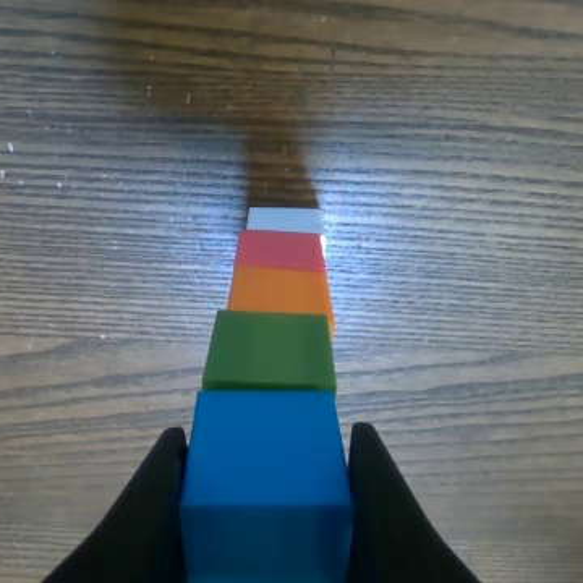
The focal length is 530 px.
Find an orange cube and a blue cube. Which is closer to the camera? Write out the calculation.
Orange cube: at (268, 289), depth ≈ 13.7 cm
Blue cube: at (268, 501), depth ≈ 7.6 cm
Compare the depths: 7.6 < 13.7
Closer: blue cube
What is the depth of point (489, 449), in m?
0.243
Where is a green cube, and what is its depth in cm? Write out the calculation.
Pixel: (271, 347)
Opposite edges: (209, 349), (330, 353)
Apparent size = √((330 − 209)² + (353 − 349)²) = 121 px
True size ≈ 2.4 cm
Distance = focal length × true size ÷ apparent size = 530 × 2.4 ÷ 121 = 10.5 cm
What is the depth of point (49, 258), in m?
0.204
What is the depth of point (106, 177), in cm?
18.8
